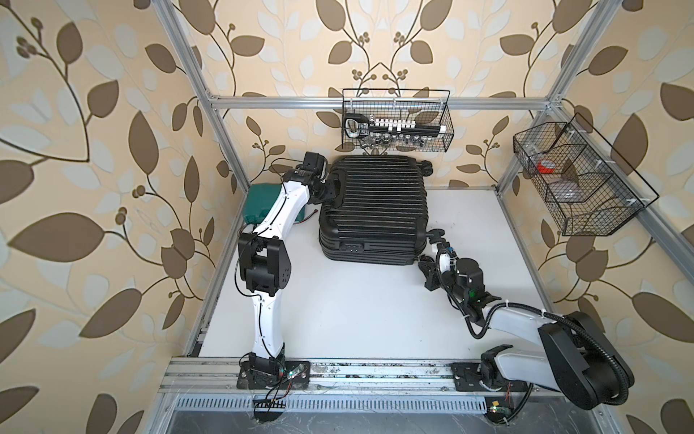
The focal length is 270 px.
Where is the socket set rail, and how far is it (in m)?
(398, 128), 0.828 m
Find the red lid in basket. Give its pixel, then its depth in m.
(547, 166), 0.826 m
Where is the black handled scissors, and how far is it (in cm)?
(354, 128), 88.2 cm
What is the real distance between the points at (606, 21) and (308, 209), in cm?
112.9
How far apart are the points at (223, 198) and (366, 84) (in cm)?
71.7
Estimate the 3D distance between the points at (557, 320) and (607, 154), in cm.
55.5
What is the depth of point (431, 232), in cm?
84.8
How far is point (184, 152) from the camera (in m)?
0.848
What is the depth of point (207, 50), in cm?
83.6
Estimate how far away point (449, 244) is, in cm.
78.9
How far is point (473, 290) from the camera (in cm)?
69.2
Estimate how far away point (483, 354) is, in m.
0.697
